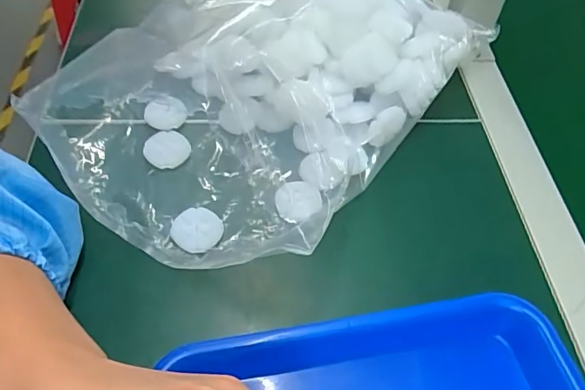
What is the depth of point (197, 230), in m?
0.354
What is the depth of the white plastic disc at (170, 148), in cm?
41.1
